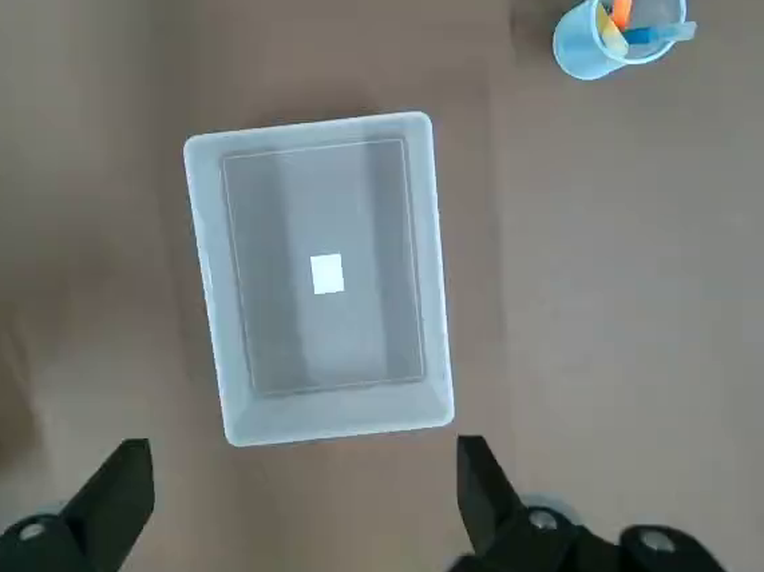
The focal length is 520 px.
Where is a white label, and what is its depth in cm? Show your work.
Pixel: (328, 279)
Edges: (325, 256), (329, 293)
Size in pixels = sqrt((329 - 325)^2 + (293 - 256)^2) = 37 px
True size ≈ 4.5 cm
Depth = focal length * true size / size in pixels = 520 * 4.5 / 37 = 63.2 cm
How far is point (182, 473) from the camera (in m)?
0.655
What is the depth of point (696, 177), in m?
0.597
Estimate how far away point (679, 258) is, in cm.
61.0
